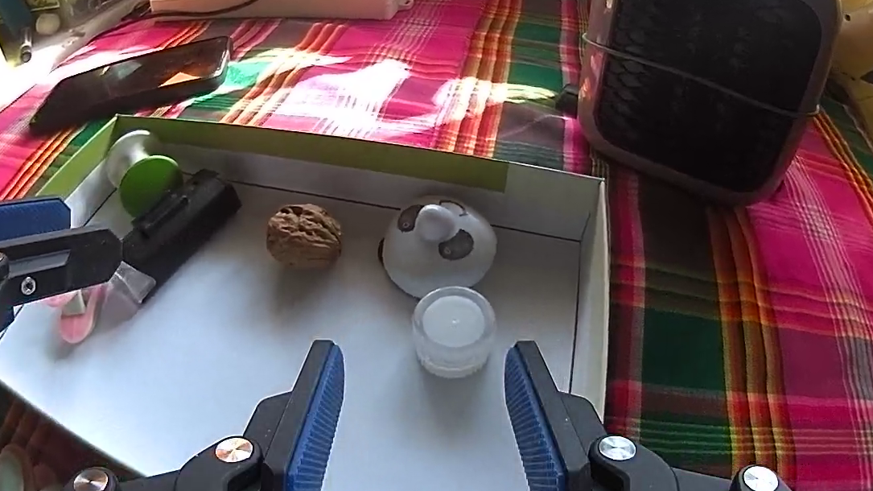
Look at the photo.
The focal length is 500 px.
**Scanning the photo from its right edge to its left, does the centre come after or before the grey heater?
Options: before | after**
after

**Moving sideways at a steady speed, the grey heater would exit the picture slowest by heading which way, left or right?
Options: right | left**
left

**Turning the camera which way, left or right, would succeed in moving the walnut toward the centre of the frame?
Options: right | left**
left

